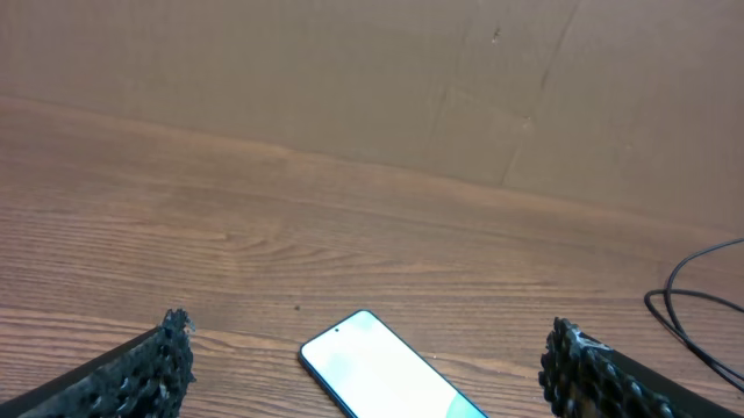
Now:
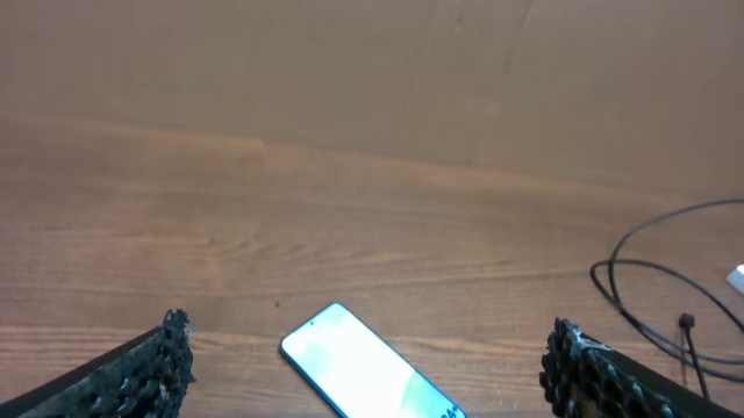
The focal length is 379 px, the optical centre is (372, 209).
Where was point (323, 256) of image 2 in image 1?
[349, 261]
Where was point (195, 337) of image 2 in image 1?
[202, 336]
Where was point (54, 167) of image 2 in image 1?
[70, 155]
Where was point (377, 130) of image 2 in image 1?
[406, 143]
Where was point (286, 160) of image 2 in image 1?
[311, 167]
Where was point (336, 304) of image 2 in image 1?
[364, 312]
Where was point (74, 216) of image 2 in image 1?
[85, 201]
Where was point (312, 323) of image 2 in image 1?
[336, 330]
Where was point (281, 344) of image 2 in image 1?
[301, 351]
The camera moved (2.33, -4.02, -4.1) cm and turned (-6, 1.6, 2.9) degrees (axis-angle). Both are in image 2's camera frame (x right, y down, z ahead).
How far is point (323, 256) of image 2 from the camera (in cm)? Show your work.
In image 1: (349, 261)
Lens distortion: small
Corrected for the turn = (349, 261) rotated by (6, -1.6, -2.9) degrees = (340, 222)
Shift in y = 222 − 256 = -34 px
Pixels from centre = 222 − 209 = 13 px
Depth = (focal length × move down − pixels from centre × move ahead) / shift = (379 × (-4.02) − 13 × (-4.1)) / (-34) = (-1523.58 − (-53.3)) / (-34) = -1470.28 / (-34) = 43.2 cm
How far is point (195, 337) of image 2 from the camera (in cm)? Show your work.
In image 1: (202, 336)
Lens distortion: small
Corrected for the turn = (202, 336) rotated by (6, -1.6, -2.9) degrees = (200, 303)
Shift in y = 303 − 337 = -34 px
Pixels from centre = 303 − 209 = 94 px
Depth = (focal length × move down − pixels from centre × move ahead) / shift = (379 × (-4.02) − 94 × (-4.1)) / (-34) = (-1523.58 − (-385.4)) / (-34) = -1138.18 / (-34) = 33.5 cm
